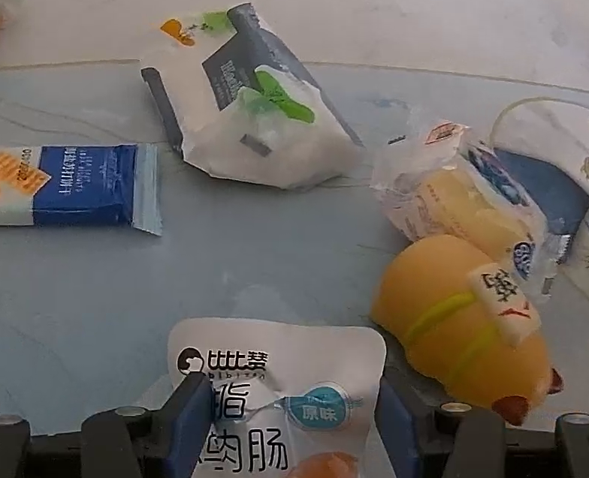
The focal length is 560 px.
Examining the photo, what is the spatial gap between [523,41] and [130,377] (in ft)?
1.524

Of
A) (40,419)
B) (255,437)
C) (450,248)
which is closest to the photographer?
(255,437)

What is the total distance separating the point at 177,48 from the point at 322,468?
0.220m

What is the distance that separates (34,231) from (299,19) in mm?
266

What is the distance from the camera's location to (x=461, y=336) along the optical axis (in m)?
0.185

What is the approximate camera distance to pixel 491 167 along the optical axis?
0.247m

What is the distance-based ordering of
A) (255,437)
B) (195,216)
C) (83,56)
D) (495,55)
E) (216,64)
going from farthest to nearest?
(495,55) > (83,56) > (216,64) > (195,216) > (255,437)

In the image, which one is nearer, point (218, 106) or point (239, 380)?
point (239, 380)

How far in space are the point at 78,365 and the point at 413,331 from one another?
120 mm

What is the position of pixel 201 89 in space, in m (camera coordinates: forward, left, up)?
(0.277, 0.047, 0.076)

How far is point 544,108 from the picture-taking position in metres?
0.397

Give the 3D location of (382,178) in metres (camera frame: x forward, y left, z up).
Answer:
(0.246, -0.039, 0.027)

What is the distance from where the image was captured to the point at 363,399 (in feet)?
0.476

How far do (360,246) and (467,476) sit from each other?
0.599ft

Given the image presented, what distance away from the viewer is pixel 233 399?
0.144m

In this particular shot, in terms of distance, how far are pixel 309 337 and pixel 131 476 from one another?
0.084 metres

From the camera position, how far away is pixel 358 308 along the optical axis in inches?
9.12

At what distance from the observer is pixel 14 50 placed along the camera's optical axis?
0.308 m

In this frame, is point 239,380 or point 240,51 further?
point 240,51

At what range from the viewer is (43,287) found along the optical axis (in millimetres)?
206

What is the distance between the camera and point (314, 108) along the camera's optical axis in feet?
0.814

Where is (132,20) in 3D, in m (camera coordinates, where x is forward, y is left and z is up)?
(0.354, 0.110, 0.149)

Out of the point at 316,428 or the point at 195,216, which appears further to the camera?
the point at 195,216
